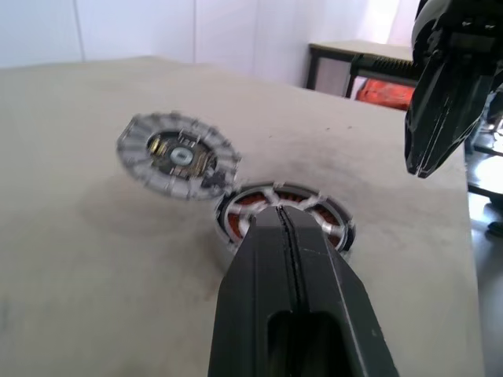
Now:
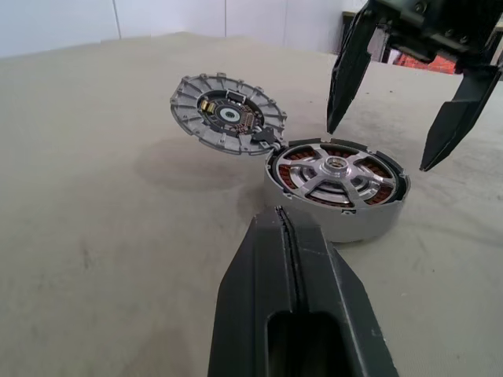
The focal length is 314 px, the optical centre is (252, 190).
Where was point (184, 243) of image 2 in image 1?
[118, 304]
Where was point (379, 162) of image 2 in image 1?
[329, 208]
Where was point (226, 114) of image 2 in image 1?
[178, 155]
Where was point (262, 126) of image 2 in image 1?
[215, 169]
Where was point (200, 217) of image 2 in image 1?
[141, 271]
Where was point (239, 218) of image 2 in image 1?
[182, 272]
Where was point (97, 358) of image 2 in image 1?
out of view
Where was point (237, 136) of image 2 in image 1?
[187, 179]
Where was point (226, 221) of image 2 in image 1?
[168, 275]
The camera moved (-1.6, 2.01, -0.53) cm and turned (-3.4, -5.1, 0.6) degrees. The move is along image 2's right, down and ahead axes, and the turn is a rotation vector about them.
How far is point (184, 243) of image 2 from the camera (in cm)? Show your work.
Match in image 1: (118, 304)
Lens distortion: small
With the camera's turn undone = (118, 304) rotated by (3.4, 5.1, -0.6) degrees = (153, 281)
Disparity in y = 281 - 243 = 38 px
Pixels from centre = 281 - 190 = 91 px
Depth = (focal length · move down - pixels from centre · move ahead) / disparity = (314 · 2.01 - 91 · (-0.53)) / 38 = (631.14 - (-48.23)) / 38 = 679.37 / 38 = 17.9 cm
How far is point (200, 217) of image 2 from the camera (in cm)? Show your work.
Match in image 1: (141, 271)
Lens distortion: small
With the camera's turn undone = (141, 271) rotated by (3.4, 5.1, -0.6) degrees = (174, 250)
Disparity in y = 250 - 217 = 33 px
Pixels from centre = 250 - 190 = 60 px
Depth = (focal length · move down - pixels from centre · move ahead) / disparity = (314 · 2.01 - 60 · (-0.53)) / 33 = (631.14 - (-31.8)) / 33 = 662.94 / 33 = 20.1 cm
